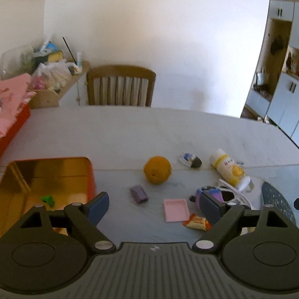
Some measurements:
Is the red snack packet near (198, 222) at less than 0.37 m from the camera?
1. Yes
2. No
1
Now find how far the surface at (280, 126) is from the pink tray near (176, 209).
1. 1.20 m
2. 1.76 m
3. 0.81 m
4. 2.58 m
4
What's the spatial distance between the red snack packet near (198, 222) and the surface at (40, 201)?
1. 0.11 m
2. 0.30 m
3. 0.18 m
2
From where the camera sits, does the white bottle near (229, 169) lie nearer than the pink tray near (176, 209)?
1. No
2. Yes
1
Please tell me the depth of the open red tin near (90, 170) as seen from the camera.
1. 0.56 m
2. 0.28 m
2
What's the camera depth reading for the surface at (170, 71)?
1. 1.13 m
2. 1.94 m
1
Checking: how far is the surface at (116, 175) from the open red tin near (90, 170)?
1. 0.08 m
2. 0.50 m
3. 0.28 m
4. 0.15 m
1
